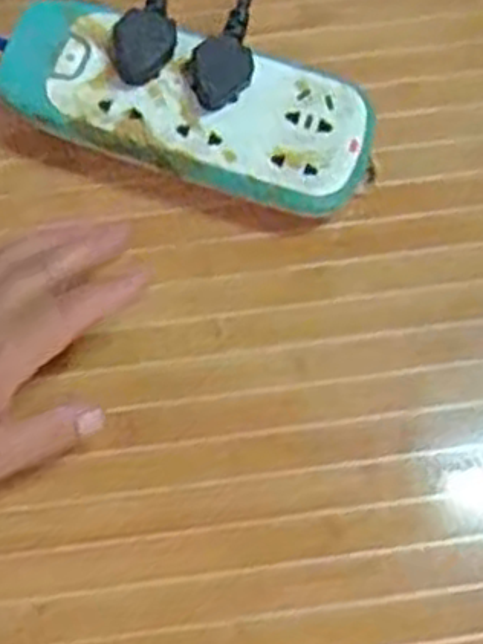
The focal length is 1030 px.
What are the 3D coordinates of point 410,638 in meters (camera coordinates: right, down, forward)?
(0.072, 0.136, 0.472)

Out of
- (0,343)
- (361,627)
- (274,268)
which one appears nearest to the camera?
(0,343)

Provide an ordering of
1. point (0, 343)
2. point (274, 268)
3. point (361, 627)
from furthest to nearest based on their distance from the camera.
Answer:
point (274, 268) → point (361, 627) → point (0, 343)

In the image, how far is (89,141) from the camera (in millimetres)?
510

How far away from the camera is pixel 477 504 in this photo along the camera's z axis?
49.0 cm

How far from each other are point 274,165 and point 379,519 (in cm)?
17.2

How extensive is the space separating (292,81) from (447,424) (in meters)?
0.183

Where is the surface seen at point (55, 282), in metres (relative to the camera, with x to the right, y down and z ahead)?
(-0.081, -0.017, 0.444)

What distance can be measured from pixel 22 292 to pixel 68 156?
0.121 m

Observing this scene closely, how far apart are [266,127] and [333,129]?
3.4 cm

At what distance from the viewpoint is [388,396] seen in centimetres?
50.5

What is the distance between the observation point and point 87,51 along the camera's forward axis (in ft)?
1.682

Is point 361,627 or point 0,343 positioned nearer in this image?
point 0,343

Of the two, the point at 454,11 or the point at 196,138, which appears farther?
the point at 454,11

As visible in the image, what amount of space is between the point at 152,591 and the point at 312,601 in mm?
71

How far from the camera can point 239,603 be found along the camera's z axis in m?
0.475

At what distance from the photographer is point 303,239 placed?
20.81 inches

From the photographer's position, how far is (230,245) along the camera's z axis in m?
0.526

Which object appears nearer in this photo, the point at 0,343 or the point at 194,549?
the point at 0,343

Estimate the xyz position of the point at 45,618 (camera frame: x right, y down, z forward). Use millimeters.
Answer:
(-87, 130, 469)

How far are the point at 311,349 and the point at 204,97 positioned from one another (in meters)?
0.136

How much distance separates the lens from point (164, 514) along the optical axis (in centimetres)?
48.3

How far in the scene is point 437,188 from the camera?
1.766ft
